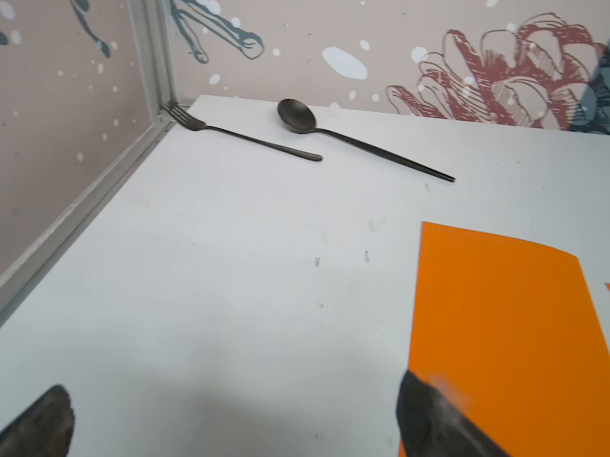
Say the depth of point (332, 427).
7.7 in or so.
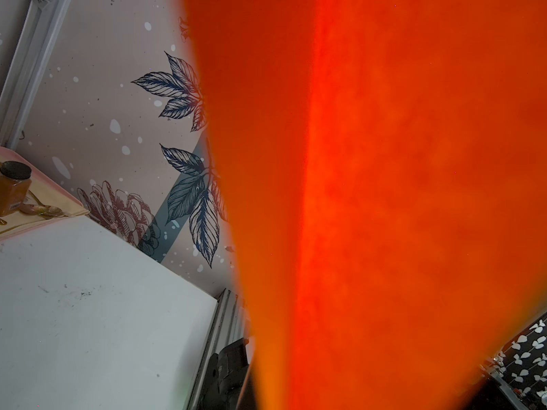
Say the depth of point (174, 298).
24.4 in or so.
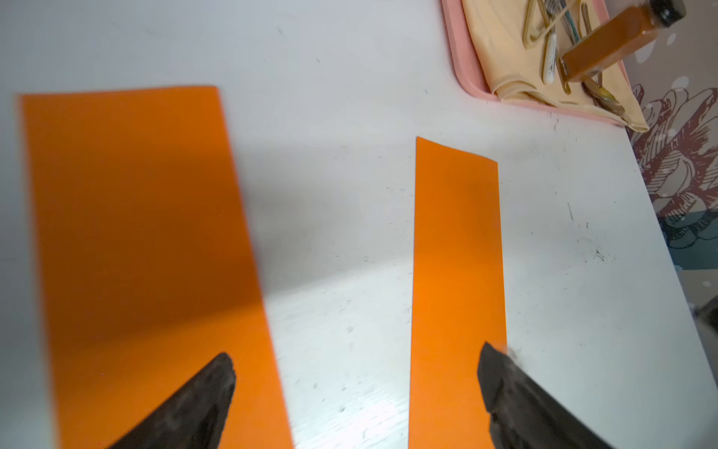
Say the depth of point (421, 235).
9.0 in or so.
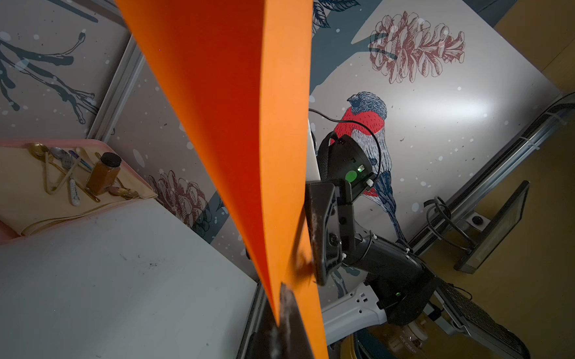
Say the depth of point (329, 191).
7.2 in or so.
